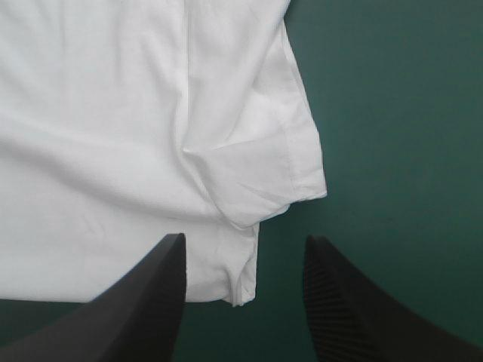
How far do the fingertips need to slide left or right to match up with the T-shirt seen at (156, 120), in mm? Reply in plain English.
The left-right offset of the T-shirt seen at (156, 120) with respect to the end effector is 64 mm to the left.
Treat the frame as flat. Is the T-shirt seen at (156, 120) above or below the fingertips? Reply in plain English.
The T-shirt seen at (156, 120) appears above the fingertips in the frame.
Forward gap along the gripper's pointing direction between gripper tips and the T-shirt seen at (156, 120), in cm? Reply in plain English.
The forward distance from the fingertips along the gripper's axis to the T-shirt seen at (156, 120) is 16.5 cm.
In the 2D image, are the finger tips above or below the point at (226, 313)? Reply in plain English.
In the 2D image, the finger tips are above the point at (226, 313).
